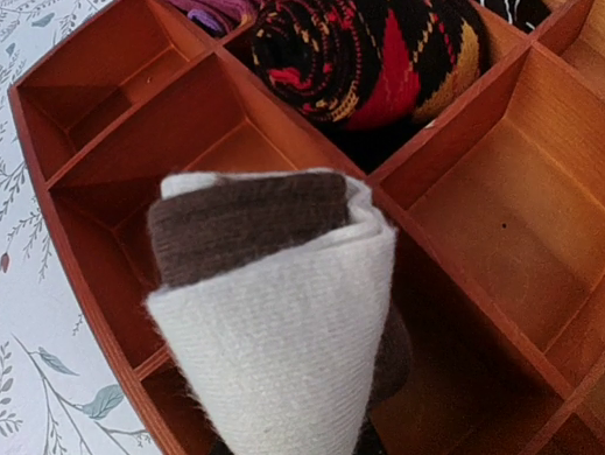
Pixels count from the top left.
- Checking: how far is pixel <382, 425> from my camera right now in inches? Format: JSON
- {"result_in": 5.1}
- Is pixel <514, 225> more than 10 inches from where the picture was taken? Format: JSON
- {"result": false}
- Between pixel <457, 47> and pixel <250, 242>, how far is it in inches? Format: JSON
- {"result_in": 4.5}
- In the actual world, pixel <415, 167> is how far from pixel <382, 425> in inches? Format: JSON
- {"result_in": 3.6}
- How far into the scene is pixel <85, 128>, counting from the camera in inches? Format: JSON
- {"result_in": 7.7}
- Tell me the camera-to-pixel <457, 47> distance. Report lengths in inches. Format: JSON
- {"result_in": 5.1}
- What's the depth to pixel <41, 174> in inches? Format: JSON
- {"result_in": 5.3}
